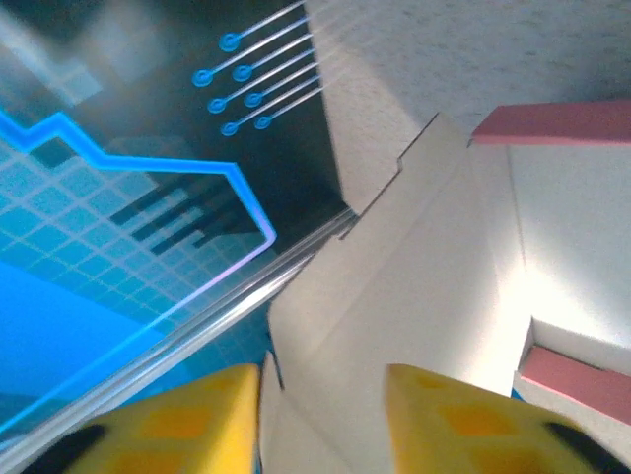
which farther pixel (x=568, y=442) vs pixel (x=34, y=336): pixel (x=34, y=336)
farther from viewpoint pixel (x=114, y=380) vs pixel (x=410, y=29): pixel (x=114, y=380)
pixel (x=167, y=456) range from camera: 6 centimeters
range to pixel (x=62, y=123): 34 centimeters
distance from camera to pixel (x=276, y=155): 52 centimeters
pixel (x=34, y=336) / pixel (x=114, y=380) distance: 21 centimeters
